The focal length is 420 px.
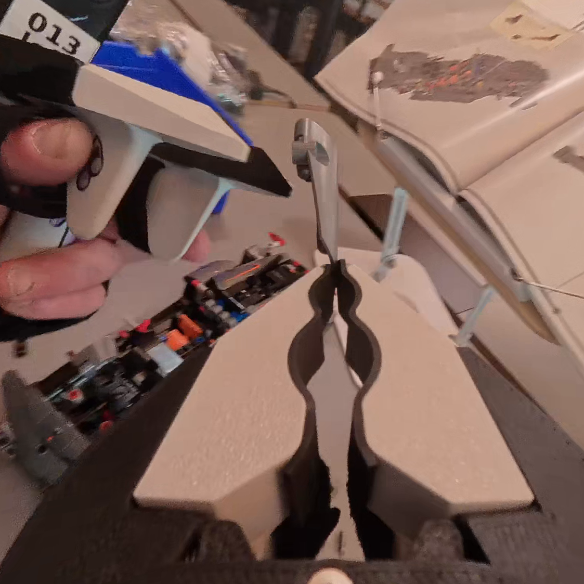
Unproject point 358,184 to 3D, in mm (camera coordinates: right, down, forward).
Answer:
(120, -179, 704)

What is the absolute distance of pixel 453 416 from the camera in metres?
0.074

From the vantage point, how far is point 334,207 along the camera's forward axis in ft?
0.473

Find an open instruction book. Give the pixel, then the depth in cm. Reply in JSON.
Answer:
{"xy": [538, 142], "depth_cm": 32.0}

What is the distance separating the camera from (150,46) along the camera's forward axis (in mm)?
591

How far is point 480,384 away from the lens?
0.263 ft

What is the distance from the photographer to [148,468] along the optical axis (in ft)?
0.229

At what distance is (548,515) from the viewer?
57 millimetres

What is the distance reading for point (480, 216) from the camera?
1.084 ft

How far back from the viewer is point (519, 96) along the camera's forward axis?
1.130ft

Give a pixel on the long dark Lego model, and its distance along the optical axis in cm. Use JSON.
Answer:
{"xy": [159, 348], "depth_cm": 32.8}

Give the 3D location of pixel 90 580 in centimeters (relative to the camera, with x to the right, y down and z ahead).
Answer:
(-2.5, 3.7, 5.6)
